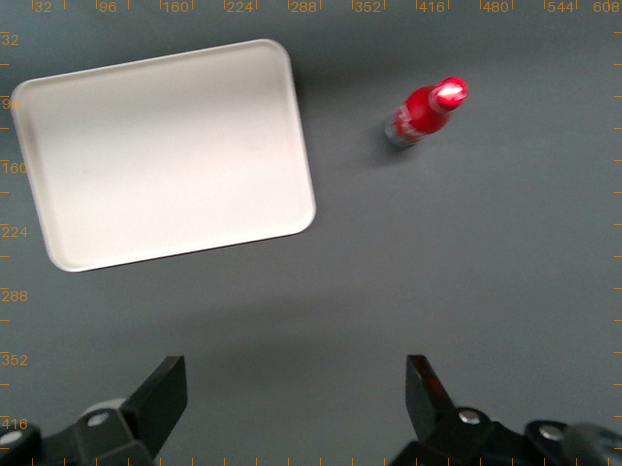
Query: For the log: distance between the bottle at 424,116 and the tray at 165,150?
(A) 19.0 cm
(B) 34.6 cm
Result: B
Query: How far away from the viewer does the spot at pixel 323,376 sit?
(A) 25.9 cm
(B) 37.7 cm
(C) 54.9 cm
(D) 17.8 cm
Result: C
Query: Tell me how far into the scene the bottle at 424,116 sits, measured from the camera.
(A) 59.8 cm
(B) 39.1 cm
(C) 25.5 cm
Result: B
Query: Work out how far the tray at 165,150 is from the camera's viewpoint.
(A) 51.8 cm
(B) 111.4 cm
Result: A
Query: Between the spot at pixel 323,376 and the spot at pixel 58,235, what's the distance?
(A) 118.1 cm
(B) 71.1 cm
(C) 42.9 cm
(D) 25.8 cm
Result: C
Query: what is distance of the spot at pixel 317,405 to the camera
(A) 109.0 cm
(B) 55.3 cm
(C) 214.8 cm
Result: B
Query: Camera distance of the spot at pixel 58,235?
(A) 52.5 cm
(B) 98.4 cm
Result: A
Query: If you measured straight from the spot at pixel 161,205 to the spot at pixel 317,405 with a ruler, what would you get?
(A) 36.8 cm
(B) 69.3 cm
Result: A
